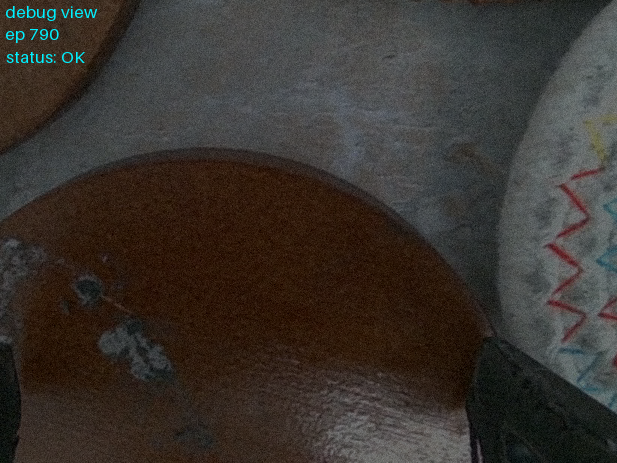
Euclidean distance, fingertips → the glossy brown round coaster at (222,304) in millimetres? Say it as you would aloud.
Twelve millimetres
